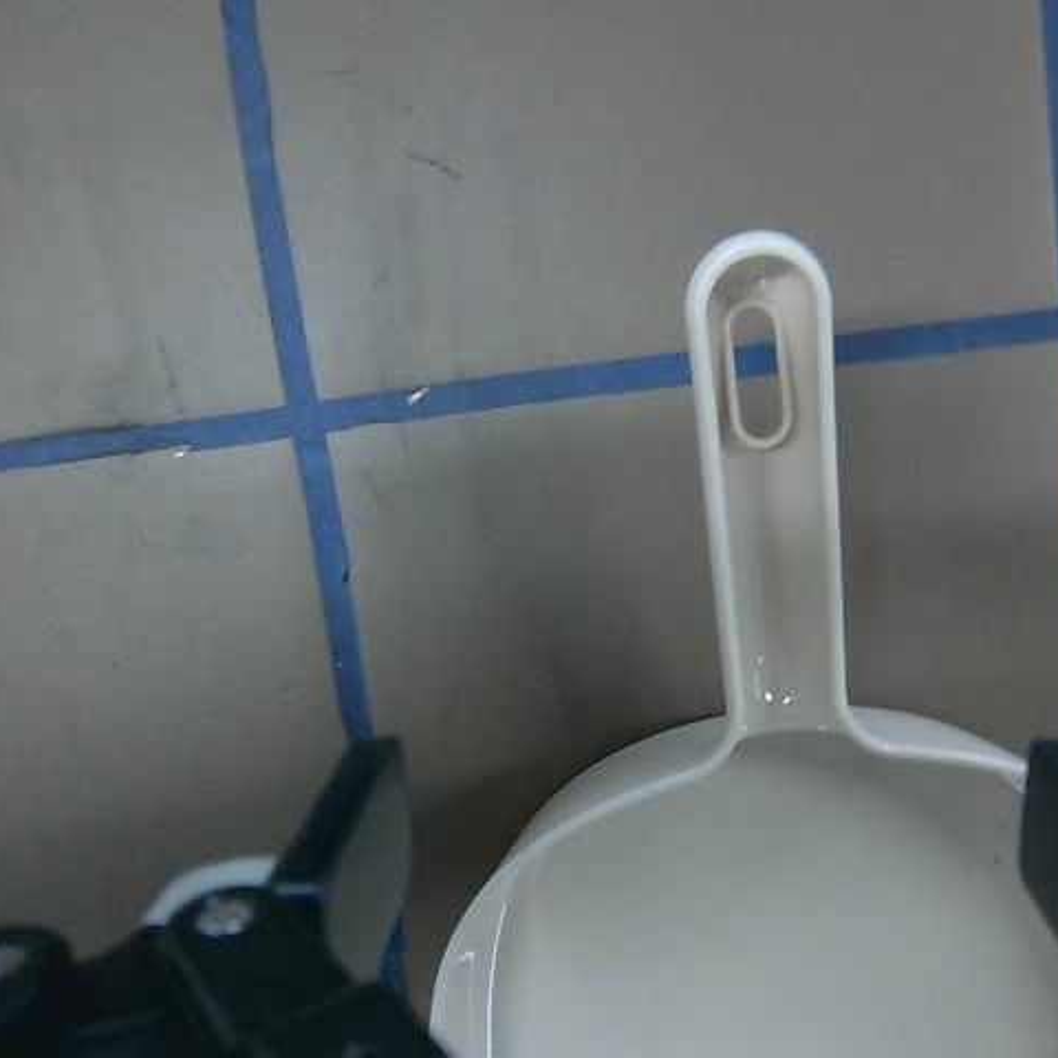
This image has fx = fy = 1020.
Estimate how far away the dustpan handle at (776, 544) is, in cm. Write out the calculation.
Physical span ≈ 15.3 cm
Opposite edges: (753, 232), (791, 729)
Span in pixels = √((791 - 753)² + (729 - 232)²) = 498 px
Distance from the camera = focal length · physical span / span in pixels = 1020 · 15.3 / 498 = 31.3 cm
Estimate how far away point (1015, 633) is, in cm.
31.7
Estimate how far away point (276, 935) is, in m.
0.094
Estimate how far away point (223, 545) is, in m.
0.317
